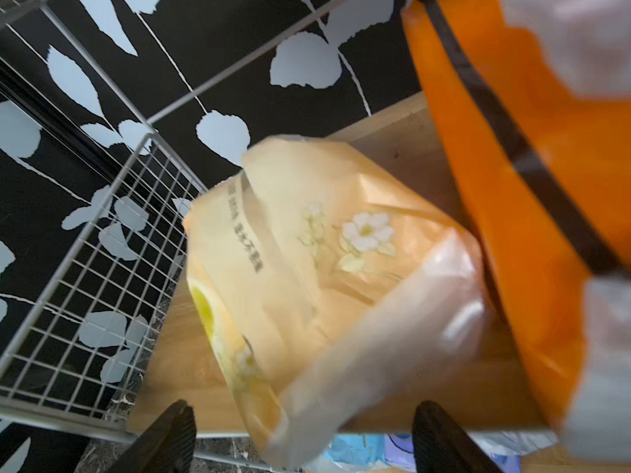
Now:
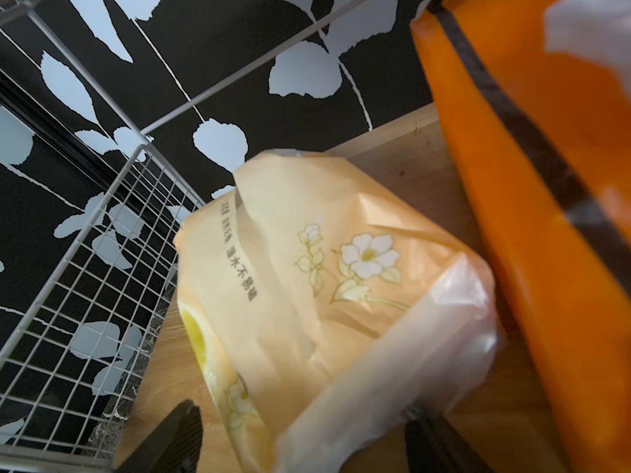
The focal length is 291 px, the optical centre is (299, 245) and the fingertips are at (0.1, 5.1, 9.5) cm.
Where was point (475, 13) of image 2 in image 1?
[457, 0]
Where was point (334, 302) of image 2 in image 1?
[334, 272]
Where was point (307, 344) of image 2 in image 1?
[309, 310]
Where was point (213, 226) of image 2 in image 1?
[221, 206]
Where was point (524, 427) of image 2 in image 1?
[500, 373]
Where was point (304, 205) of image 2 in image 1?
[307, 185]
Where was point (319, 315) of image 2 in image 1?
[320, 284]
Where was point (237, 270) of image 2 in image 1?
[244, 245]
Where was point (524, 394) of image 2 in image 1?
[497, 346]
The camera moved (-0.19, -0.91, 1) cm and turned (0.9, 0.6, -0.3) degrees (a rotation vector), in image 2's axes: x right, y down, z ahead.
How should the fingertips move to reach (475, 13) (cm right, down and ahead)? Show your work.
Same point in image 1: (457, 0)
Lens distortion: small
Corrected for the turn = (457, 0) rotated by (-0.9, -0.6, 0.3) degrees = (452, 10)
Parallax in x = 452 - 475 = -23 px
Pixels from centre = 452 - 299 = 153 px
Depth = (focal length * move right - pixels from centre * move ahead) / parallax = (291 * (-0.19) - 153 * 1) / (-23) = (-55.29 - 153) / (-23) = -208.29 / (-23) = 9.1 cm
Right of the camera ~ 5.5 cm
Down from the camera ~ -6.8 cm
From the fingertips = (right, down, depth) - fingertips = (5.5, -6.8, 9.1) - (0.1, 5.1, 9.5) = (5.4, -11.9, -0.4) cm
Would the fingertips close on that exact spot? no
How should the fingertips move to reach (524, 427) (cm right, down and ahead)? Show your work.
Same point in image 1: (500, 373)
Lens distortion: small
Corrected for the turn = (500, 373) rotated by (-0.9, -0.6, 0.3) degrees = (496, 379)
Parallax in y = 379 - 427 = -48 px
Pixels from centre = 379 - 245 = 134 px
Depth = (focal length * move down - pixels from centre * move ahead) / parallax = (291 * (-0.91) - 134 * 1) / (-48) = (-264.81 - 134) / (-48) = -398.81 / (-48) = 8.3 cm
Right of the camera ~ 6.4 cm
Down from the camera ~ 4.8 cm
From the fingertips = (right, down, depth) - fingertips = (6.4, 4.8, 8.3) - (0.1, 5.1, 9.5) = (6.3, -0.3, -1.2) cm
Would the fingertips close on that exact spot? no
